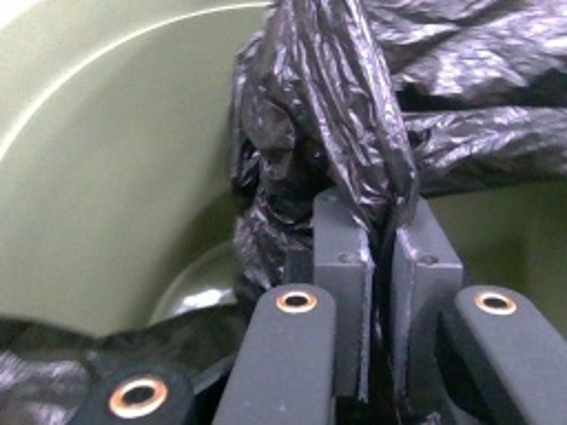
**Question:** Does the bag at (353,136) fall at a range of less than 0.049 m from the camera?
(A) No
(B) Yes
**Answer:** A

**Question:** Depth estimate for the spot at (147,275), please.
(A) 0.062 m
(B) 0.122 m
(C) 0.032 m
(D) 0.240 m
**Answer:** D

**Question:** From the camera's point of view, which is nearer: the spot at (348,377) or the spot at (448,52)?
(A) the spot at (448,52)
(B) the spot at (348,377)
**Answer:** B

**Question:** The spot at (488,36) or the spot at (382,198), farther from camera?
(A) the spot at (382,198)
(B) the spot at (488,36)
**Answer:** B

**Question:** Compute the depth of the spot at (83,231) in camera coordinates.
(A) 0.359 m
(B) 0.194 m
**Answer:** B

